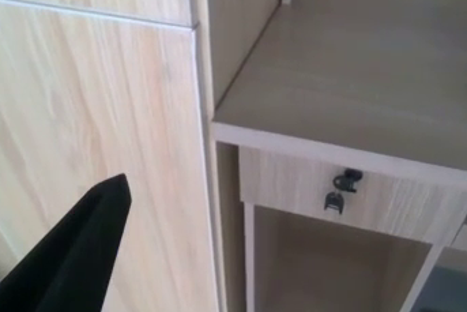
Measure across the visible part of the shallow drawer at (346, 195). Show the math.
Actual size ~ 28.4 cm
Endpoints: (240, 174), (460, 219)
Size in the image = sqrt((460 - 240)**2 + (219 - 174)**2) = 225 px
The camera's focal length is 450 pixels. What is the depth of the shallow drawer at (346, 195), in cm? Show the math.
Distance = focal length * actual size / size in the image = 450 * 28.4 / 225 = 56.8 cm
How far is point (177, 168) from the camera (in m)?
0.598
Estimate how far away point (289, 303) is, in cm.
99.6
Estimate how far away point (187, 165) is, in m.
0.590
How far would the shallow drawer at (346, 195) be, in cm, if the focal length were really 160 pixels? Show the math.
Distance = focal length * actual size / size in the image = 160 * 28.4 / 225 = 20.2 cm
